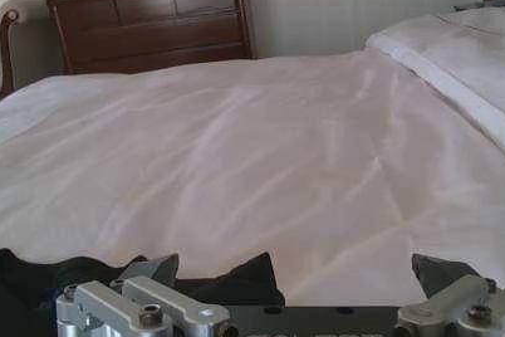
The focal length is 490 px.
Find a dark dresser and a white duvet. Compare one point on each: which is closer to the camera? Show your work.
Dark dresser: at (143, 27), depth ≈ 290.0 cm
White duvet: at (336, 165), depth ≈ 62.1 cm
Comparison: 62.1 < 290.0
Answer: white duvet
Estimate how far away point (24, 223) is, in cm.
58.0
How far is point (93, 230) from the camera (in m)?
0.546
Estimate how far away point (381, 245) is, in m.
0.446
